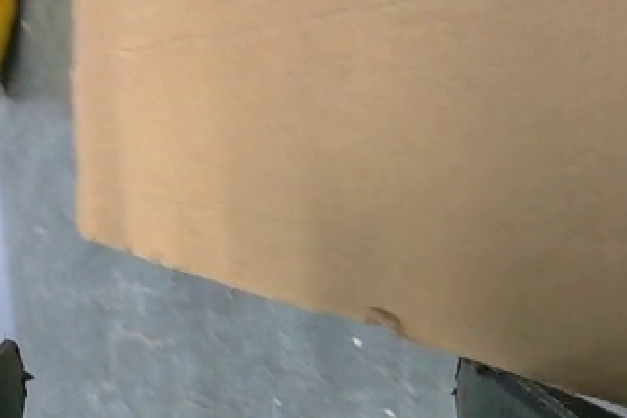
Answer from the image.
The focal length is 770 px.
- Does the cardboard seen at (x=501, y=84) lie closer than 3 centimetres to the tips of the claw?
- no
